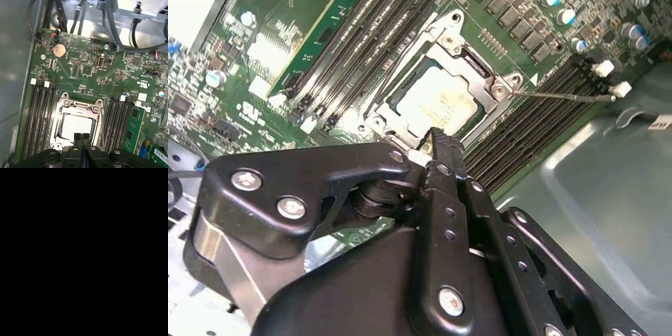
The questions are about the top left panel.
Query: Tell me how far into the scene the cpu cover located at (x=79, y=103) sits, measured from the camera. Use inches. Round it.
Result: 9 inches
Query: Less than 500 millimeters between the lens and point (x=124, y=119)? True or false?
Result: true
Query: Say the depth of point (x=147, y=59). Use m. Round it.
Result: 0.23 meters
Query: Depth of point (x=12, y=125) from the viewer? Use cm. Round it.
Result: 19 centimeters
